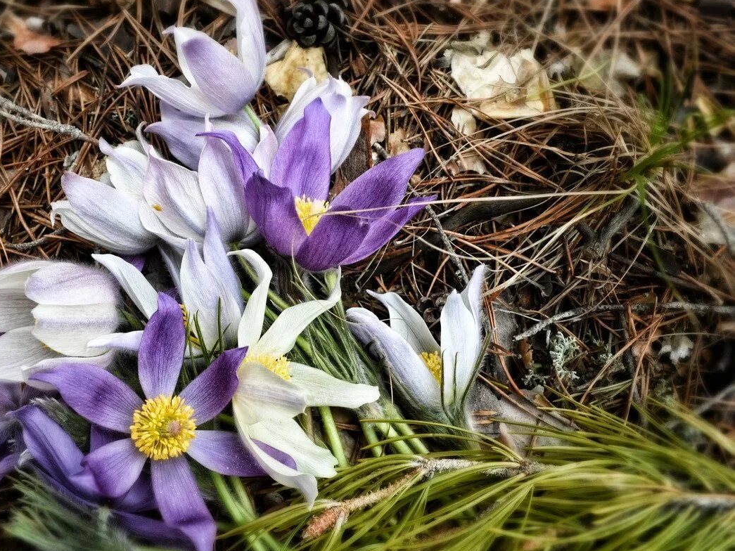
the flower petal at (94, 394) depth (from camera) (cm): 20
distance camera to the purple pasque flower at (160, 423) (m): 0.20
